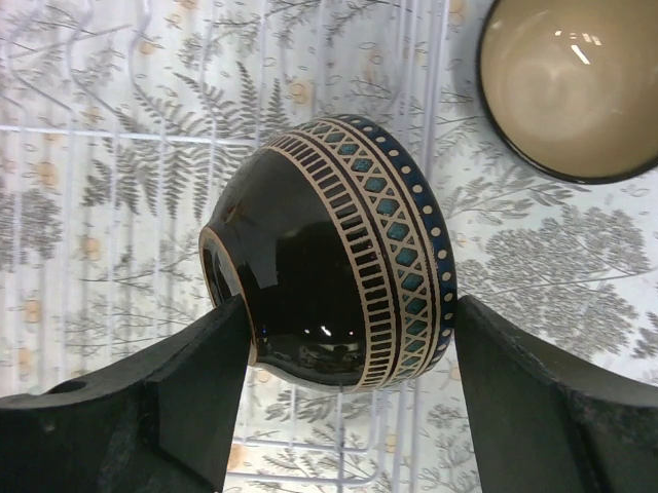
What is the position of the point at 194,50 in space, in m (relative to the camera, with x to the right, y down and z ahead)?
(-0.089, -0.131, 0.303)

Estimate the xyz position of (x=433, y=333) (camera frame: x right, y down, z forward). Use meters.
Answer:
(0.033, 0.027, 0.137)

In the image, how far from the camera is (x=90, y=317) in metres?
0.318

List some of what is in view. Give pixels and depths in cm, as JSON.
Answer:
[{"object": "dark patterned bowl", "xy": [335, 257], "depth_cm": 12.7}, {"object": "brown bowl", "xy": [599, 81], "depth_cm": 25.9}]

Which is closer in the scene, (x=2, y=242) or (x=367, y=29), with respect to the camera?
(x=367, y=29)

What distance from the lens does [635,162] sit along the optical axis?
22.3 centimetres

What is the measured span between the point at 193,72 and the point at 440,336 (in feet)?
0.829

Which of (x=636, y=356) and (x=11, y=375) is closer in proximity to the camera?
(x=636, y=356)

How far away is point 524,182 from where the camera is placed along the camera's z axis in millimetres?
289

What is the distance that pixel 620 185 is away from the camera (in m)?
0.283

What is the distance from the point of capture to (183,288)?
0.311 metres

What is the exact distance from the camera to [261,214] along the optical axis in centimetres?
13.8

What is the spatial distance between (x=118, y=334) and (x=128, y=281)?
1.48 inches

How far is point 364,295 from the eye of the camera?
128mm

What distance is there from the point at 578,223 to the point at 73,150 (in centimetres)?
34.6

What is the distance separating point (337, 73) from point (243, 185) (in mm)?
179

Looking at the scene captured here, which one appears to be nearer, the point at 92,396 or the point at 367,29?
the point at 92,396

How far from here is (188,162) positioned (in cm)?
30.7
